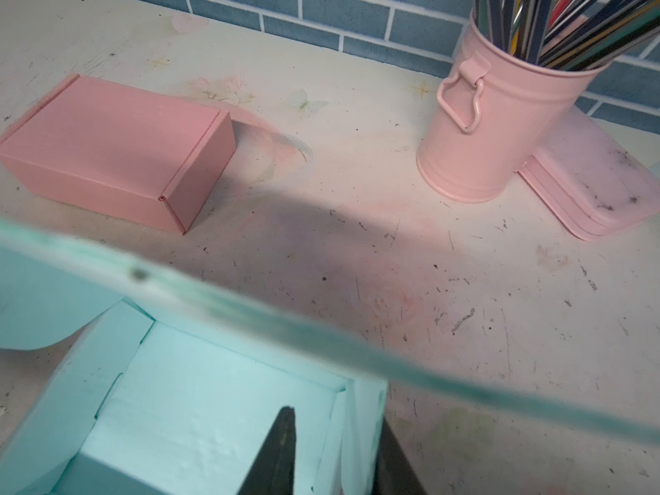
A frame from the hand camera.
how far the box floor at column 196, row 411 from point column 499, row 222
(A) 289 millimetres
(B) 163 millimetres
(A) 289 millimetres
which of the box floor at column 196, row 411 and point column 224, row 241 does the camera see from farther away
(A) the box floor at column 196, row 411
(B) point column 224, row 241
(B) point column 224, row 241
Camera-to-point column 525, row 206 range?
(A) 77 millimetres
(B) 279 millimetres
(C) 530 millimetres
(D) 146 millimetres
(B) 279 millimetres
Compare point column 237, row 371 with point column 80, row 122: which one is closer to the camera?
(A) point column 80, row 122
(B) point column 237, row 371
(B) point column 237, row 371
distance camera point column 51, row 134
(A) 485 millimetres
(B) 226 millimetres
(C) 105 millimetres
(B) 226 millimetres
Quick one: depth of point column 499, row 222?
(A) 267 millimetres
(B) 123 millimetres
(A) 267 millimetres
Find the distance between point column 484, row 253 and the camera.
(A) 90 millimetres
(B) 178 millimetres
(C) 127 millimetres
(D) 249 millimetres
(D) 249 millimetres
